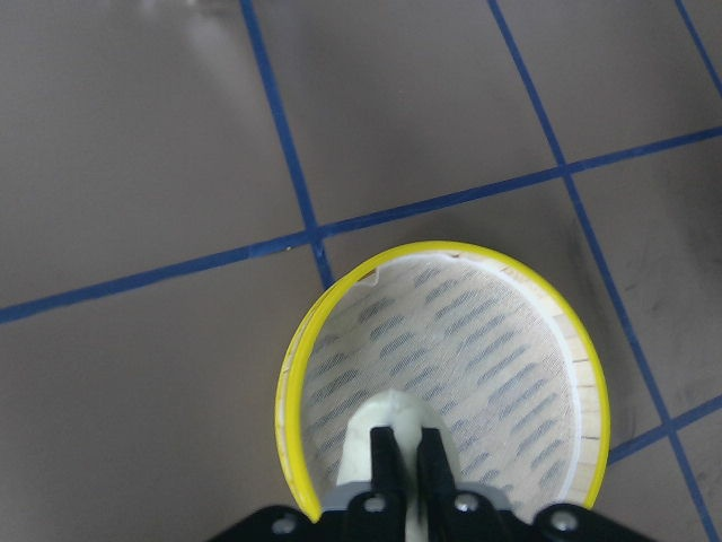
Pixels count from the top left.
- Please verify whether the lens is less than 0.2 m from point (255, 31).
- nope
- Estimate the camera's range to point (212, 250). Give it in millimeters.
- 375 mm
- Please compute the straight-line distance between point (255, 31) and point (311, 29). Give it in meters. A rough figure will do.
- 0.05 m
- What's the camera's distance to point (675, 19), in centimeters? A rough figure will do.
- 56 cm
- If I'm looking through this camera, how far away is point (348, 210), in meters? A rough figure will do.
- 0.41 m
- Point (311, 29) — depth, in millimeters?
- 441 mm
